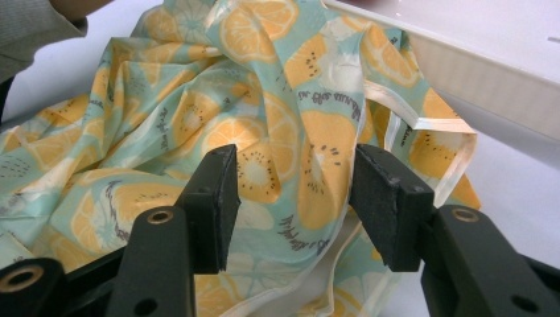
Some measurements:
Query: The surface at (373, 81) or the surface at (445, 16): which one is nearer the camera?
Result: surface at (373, 81)
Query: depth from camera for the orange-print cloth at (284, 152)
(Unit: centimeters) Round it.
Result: 14
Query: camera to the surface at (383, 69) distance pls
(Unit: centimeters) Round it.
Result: 13
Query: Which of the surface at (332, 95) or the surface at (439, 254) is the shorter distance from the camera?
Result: surface at (439, 254)
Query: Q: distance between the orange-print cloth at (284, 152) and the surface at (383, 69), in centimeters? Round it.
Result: 6
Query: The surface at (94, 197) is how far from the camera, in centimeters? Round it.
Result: 13
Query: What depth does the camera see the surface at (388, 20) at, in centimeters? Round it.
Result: 17
